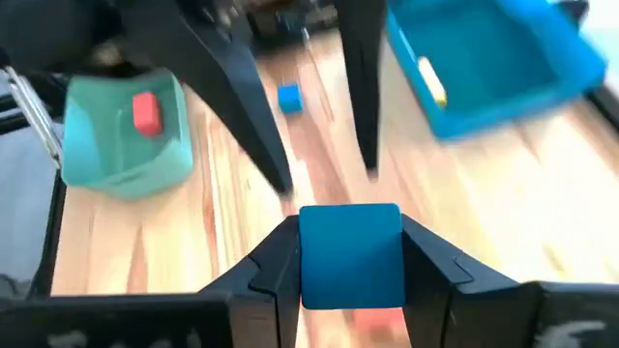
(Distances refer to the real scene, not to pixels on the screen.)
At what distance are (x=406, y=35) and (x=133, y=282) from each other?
522 mm

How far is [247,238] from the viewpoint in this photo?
1.282ft

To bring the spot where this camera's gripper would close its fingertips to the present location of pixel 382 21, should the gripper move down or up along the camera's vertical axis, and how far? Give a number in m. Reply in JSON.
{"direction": "up", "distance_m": 0.070}

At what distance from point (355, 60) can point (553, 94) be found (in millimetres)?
339

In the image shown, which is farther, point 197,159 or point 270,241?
point 197,159

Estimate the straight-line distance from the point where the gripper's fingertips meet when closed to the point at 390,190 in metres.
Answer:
0.289

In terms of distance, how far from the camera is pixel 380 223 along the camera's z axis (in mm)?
93

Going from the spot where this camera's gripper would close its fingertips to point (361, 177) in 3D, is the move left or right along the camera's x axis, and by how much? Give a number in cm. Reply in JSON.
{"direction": "right", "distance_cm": 4.8}

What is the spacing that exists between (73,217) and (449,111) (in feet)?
1.796

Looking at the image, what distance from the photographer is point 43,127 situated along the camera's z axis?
1.528 feet

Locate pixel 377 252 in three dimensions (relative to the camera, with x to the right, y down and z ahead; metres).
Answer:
(0.018, 0.023, 0.091)

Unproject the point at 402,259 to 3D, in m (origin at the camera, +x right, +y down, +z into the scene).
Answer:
(0.024, 0.023, 0.086)

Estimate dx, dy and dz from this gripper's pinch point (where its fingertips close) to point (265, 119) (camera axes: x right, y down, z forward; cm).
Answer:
(-3.2, -4.2, 2.6)

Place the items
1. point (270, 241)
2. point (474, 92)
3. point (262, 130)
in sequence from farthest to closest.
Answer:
point (474, 92) > point (262, 130) > point (270, 241)

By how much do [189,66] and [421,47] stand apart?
0.443 m

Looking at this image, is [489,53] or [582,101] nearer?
[582,101]

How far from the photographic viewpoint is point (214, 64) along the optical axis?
0.112 m

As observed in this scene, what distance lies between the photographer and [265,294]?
0.199ft

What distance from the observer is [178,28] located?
104mm

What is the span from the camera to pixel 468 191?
0.370 m

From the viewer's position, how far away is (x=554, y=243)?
331 millimetres

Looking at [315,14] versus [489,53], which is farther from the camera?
[315,14]

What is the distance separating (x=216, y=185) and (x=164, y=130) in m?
0.138

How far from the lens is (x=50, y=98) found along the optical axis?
48.5cm

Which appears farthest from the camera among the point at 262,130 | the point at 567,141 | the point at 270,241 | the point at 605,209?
the point at 567,141

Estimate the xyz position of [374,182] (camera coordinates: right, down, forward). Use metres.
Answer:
(0.075, 0.010, 0.395)

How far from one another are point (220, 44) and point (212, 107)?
0.082ft
